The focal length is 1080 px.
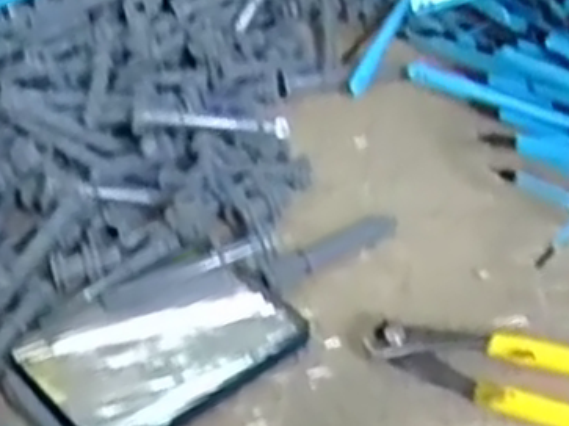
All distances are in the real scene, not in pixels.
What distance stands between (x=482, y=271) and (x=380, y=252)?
0.189 ft

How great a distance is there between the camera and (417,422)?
1.699ft

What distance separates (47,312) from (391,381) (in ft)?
0.605

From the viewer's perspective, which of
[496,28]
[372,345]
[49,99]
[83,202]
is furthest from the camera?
[496,28]

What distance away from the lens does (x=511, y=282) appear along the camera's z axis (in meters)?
0.594

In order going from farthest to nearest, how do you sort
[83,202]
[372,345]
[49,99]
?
[49,99] > [83,202] > [372,345]

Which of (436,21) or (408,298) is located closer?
(408,298)

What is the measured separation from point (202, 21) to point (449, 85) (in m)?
0.173

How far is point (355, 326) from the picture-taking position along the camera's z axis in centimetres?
57.5

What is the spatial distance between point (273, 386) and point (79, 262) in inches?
5.22

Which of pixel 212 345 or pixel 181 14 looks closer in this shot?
pixel 212 345

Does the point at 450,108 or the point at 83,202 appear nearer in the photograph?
the point at 83,202

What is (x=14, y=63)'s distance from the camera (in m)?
0.694

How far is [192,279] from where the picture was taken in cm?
58.9

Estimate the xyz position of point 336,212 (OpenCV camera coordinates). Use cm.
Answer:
(3.1, -0.1, 64.2)

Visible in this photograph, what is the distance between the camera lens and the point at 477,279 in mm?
596

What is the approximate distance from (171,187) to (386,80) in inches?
7.63

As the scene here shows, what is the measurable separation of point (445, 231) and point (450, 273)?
3.0cm

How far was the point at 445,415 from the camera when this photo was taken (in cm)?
52.2

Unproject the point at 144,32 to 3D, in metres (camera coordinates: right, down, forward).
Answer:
(-0.094, -0.121, 0.722)

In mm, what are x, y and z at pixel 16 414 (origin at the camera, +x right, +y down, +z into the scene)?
(-131, 98, 530)

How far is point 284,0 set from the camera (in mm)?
813

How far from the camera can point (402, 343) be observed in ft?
1.783
